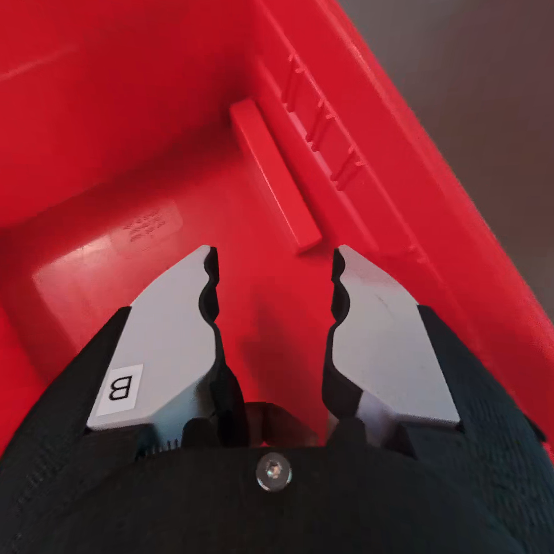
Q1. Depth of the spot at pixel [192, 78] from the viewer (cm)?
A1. 14.9 cm

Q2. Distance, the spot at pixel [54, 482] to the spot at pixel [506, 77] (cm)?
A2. 32.3 cm

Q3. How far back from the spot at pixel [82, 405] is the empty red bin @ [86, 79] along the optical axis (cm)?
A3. 6.0 cm

